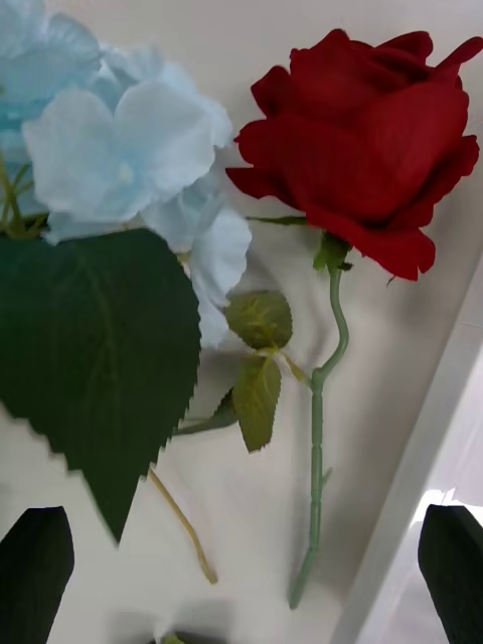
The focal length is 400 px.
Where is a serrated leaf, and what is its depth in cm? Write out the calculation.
Location: (262, 318)
Opposite edges: (256, 292), (261, 348)
Apparent size = √((261 - 256)² + (348 - 292)²) = 56 px
Real size ≈ 3.0 cm
Depth = focal length × real size / apparent size = 400 × 3.0 / 56 = 21.4 cm
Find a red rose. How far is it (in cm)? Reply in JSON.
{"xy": [372, 151], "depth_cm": 12.3}
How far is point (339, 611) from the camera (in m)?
0.26
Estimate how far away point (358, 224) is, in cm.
13.6
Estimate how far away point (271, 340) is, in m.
0.21
